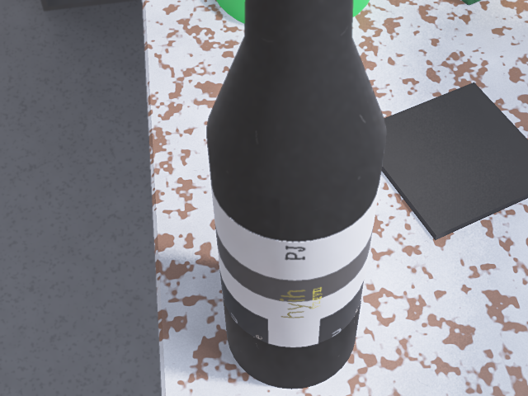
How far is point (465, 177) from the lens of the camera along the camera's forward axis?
0.436 metres

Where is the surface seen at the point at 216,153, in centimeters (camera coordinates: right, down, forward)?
(-1.5, -1.4, 26.9)

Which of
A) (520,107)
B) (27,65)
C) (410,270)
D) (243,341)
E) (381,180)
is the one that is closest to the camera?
(243,341)

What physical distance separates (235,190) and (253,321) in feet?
0.265

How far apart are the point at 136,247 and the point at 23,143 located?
0.352m

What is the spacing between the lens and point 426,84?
48.3 centimetres

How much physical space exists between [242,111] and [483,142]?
0.234m

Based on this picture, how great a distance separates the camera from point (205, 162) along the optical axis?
45.0 cm

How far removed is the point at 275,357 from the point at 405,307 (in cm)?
7.9

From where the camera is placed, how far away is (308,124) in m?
0.246

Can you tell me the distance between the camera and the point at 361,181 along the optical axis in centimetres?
26.6

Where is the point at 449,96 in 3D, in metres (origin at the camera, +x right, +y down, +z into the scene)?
(0.104, -0.057, 0.471)

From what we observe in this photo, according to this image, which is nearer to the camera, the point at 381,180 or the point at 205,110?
the point at 381,180

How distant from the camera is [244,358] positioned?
0.365 m

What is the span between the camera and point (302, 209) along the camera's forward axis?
10.41 inches

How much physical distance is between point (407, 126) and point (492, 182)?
56mm

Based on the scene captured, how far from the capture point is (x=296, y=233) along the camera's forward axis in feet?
0.901

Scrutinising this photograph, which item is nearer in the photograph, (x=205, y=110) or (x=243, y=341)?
(x=243, y=341)

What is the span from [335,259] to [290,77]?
80 mm

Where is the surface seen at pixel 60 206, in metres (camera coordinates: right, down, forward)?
(-0.378, 0.016, 1.555)

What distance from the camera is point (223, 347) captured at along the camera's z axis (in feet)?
1.257

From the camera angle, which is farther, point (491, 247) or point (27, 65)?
point (27, 65)

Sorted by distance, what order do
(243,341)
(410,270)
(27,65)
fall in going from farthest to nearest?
(27,65) > (410,270) > (243,341)
